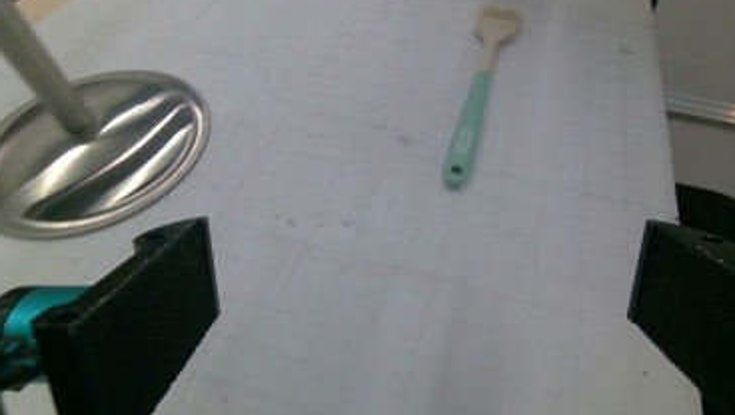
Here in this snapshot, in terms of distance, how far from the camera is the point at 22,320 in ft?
0.230

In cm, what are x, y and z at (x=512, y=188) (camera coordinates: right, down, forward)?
(8.6, -1.1, 25.3)

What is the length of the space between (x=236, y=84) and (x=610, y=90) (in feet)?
0.881

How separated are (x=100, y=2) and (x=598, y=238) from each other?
0.449m

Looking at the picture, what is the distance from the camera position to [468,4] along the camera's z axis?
0.375 m

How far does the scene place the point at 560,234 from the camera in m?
0.234

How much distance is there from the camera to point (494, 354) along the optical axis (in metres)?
0.197

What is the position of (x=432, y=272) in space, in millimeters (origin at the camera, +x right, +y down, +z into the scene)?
(34, 33, 223)

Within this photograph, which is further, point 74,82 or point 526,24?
point 526,24

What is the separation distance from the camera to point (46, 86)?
0.804ft

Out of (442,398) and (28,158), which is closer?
(442,398)

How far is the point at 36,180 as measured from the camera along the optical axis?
0.859 ft

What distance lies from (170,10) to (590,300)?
1.302ft

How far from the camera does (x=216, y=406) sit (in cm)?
18.7

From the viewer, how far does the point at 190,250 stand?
8.8cm

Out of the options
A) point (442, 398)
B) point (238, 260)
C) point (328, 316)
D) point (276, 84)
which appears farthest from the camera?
point (276, 84)

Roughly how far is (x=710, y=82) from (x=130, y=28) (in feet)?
4.519

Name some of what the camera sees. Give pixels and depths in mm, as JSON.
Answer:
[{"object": "brush", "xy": [476, 96], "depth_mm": 298}]
